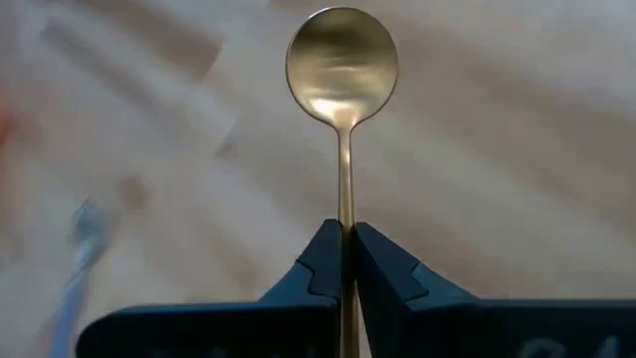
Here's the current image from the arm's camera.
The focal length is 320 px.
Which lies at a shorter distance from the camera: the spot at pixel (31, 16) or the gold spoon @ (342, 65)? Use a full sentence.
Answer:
Of the spot at pixel (31, 16) and the gold spoon @ (342, 65), the one in front from the camera's view is the gold spoon @ (342, 65).
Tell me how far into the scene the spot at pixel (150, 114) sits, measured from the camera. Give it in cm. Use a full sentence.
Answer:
Seen from the camera, the spot at pixel (150, 114) lies at a depth of 28.5 cm.
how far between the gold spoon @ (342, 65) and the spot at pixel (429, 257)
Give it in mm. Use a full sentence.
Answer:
The vector from the gold spoon @ (342, 65) to the spot at pixel (429, 257) has a length of 136 mm.
